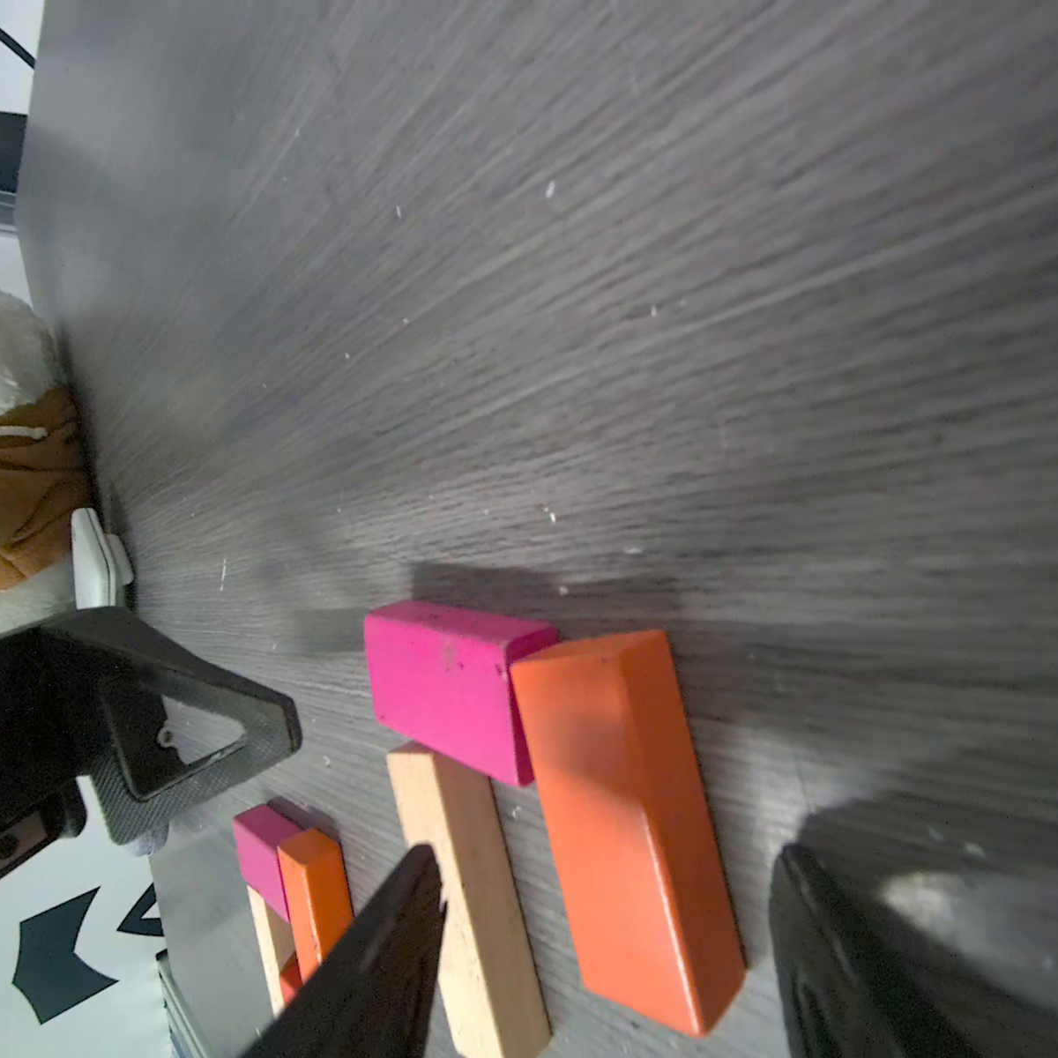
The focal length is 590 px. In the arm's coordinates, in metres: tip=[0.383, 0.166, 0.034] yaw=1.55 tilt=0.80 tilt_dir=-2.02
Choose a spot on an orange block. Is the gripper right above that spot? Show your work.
Orange block: pixel (656, 938)
Going straight down, the gripper lands at: (637, 858)
Offset right in the picture ≈ 0.004 m
Offset up in the picture ≈ -0.012 m
Picture right, in the arm's axes = (cos(yaw), sin(yaw)) = (cos(1.55), sin(1.55)) = (0.021, 1.000)
Picture up, in the arm's axes = (-sin(yaw), cos(yaw)) = (-1.000, 0.021)
Move = offset right × picture right + offset up × picture up = 0.004 × (0.021, 1.000) + (-0.012) × (-1.000, 0.021) = (0.012, 0.004) m
Target = tip + move = (0.383, 0.166) + (0.012, 0.004) = (0.395, 0.170) m
Distance to move = √(0.012² + 0.004²) = 0.013 m
Lined up (within 0.02 m)? 0.013 < 0.02, so yes
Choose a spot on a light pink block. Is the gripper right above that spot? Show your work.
Light pink block: pixel (438, 651)
Going straight down, the gripper lands at: (637, 858)
Offset right in the picture ≈ -0.055 m
Offset up in the picture ≈ 0.020 m
Picture right, in the arm's axes = (cos(yaw), sin(yaw)) = (cos(1.55), sin(1.55)) = (0.021, 1.000)
Picture up, in the arm's axes = (-sin(yaw), cos(yaw)) = (-1.000, 0.021)
Move = offset right × picture right + offset up × picture up = -0.055 × (0.021, 1.000) + 0.020 × (-1.000, 0.021) = (-0.021, -0.055) m
Target = tip + move = (0.383, 0.166) + (-0.021, -0.055) = (0.362, 0.111) m
Distance to move = √((-0.021)² + (-0.055)²) = 0.059 m
Lined up (within 0.02 m)? 0.059 ≥ 0.02, so no
